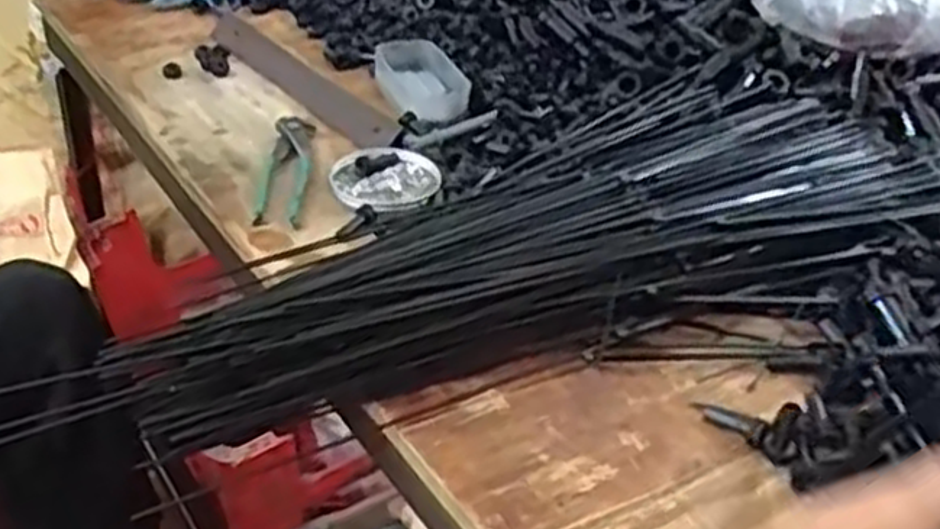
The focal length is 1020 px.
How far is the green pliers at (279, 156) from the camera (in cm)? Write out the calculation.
Edge pixels: (285, 116), (262, 224)
Actual size across the line of sight ≈ 9.4 cm
Size in the image = √((285 - 262)² + (224 - 116)²) = 110 px
Distance from the camera = focal length · actual size / size in the image = 1020 · 9.4 / 110 = 87.2 cm
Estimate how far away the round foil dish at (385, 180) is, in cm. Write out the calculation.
Edge pixels: (329, 183), (441, 176)
Actual size across the line of sight ≈ 9.5 cm
Size in the image = √((441 - 329)² + (183 - 176)²) = 112 px
Distance from the camera = focal length · actual size / size in the image = 1020 · 9.5 / 112 = 86.5 cm
